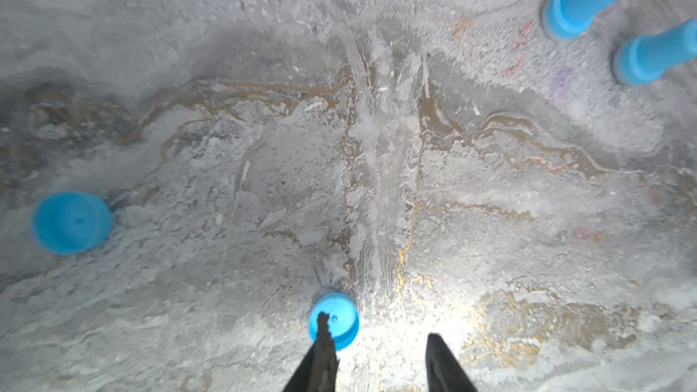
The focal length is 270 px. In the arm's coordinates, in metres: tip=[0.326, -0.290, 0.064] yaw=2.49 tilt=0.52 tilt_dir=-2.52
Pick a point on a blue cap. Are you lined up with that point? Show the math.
Blue cap: pixel (73, 216)
Spot straight below the gripper: (364, 299)
Gap right in the picture ≈ -0.132 m
Gap up in the picture ≈ 0.043 m
Picture right, in the arm's axes = (cos(yaw), sin(yaw)) = (cos(2.49), sin(2.49)) = (-0.795, 0.606)
Picture up, in the arm's axes = (-sin(yaw), cos(yaw)) = (-0.606, -0.795)
Move = gap right × picture right + gap up × picture up = -0.132 × (-0.795, 0.606) + 0.043 × (-0.606, -0.795) = (0.079, -0.114) m
Goal = tip + move = (0.326, -0.290) + (0.079, -0.114) = (0.405, -0.404) m
Distance to move = √(0.079² + (-0.114)²) = 0.139 m
Lined up (within 0.02 m)? 0.139 ≥ 0.02, so no
